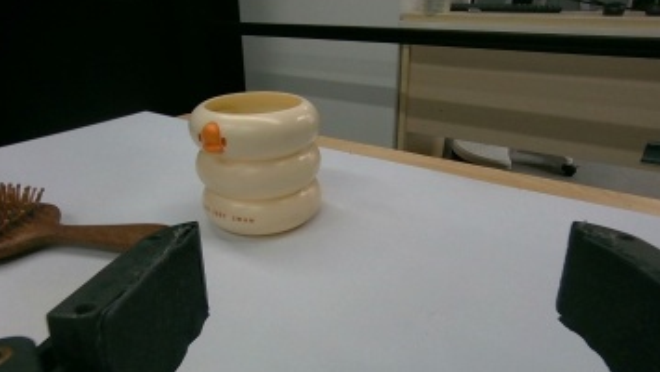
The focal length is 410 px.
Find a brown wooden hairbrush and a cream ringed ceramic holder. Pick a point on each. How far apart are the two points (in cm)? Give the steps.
Brown wooden hairbrush: at (4, 224), depth: about 30.4 cm
Cream ringed ceramic holder: at (253, 127), depth: about 28.6 cm
Gap across the image: about 20.6 cm
Depth gap = 30.4 - 28.6 = 1.8 cm
Distance = sqrt(gap across the image^2 + depth gap^2) = sqrt(20.6^2 + 1.8^2) = 20.7 cm
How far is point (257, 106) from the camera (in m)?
0.352
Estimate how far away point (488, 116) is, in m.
1.420
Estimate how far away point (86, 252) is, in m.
0.309
